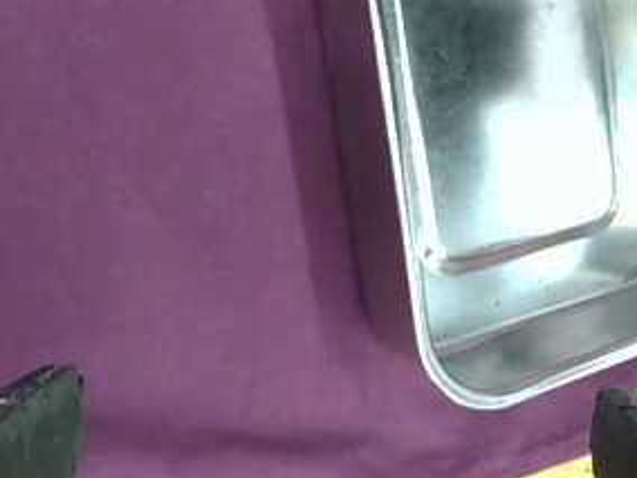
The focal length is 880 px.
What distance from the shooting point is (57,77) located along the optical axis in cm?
24.3

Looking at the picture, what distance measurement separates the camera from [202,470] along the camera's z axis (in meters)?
0.261

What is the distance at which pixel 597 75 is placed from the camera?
329mm

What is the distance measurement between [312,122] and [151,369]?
0.297 feet

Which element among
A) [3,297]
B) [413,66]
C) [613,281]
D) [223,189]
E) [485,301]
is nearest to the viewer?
[3,297]

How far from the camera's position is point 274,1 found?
0.880ft

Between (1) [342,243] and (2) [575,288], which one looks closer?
(1) [342,243]

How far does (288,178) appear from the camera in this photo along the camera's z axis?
0.275 metres

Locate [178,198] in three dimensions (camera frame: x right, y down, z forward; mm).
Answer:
(-41, -12, 260)

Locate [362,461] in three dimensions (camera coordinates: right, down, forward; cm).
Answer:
(1.5, 7.4, 28.8)

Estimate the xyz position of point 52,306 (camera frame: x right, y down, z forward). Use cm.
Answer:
(-7.5, 1.9, 24.7)

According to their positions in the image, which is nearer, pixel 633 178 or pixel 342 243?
pixel 342 243

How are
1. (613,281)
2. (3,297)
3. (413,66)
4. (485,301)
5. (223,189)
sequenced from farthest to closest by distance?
(613,281) → (485,301) → (413,66) → (223,189) → (3,297)

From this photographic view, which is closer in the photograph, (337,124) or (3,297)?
(3,297)

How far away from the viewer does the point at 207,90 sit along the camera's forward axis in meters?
0.262

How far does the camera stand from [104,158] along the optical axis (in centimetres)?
25.0

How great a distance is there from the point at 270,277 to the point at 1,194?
0.272ft

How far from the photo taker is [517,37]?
31.1cm

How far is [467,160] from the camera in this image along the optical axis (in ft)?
1.004

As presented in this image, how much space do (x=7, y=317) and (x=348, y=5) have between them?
136 millimetres

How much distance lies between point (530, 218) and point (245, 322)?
11.6cm

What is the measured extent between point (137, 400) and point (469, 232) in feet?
0.422
